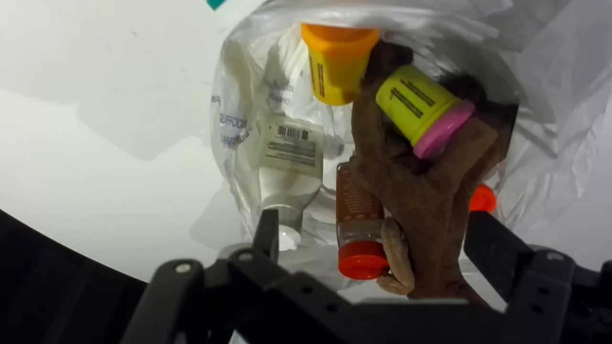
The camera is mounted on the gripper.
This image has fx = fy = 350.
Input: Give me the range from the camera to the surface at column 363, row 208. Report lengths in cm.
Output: Roughly 30.1 cm
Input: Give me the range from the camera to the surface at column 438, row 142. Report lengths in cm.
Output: Roughly 24.9 cm
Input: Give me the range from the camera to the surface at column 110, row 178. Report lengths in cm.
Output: Roughly 40.4 cm
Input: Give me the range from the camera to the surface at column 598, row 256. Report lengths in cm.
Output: Roughly 47.5 cm
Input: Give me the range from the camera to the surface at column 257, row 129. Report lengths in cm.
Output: Roughly 28.0 cm
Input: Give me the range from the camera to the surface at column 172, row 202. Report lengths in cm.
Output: Roughly 43.6 cm
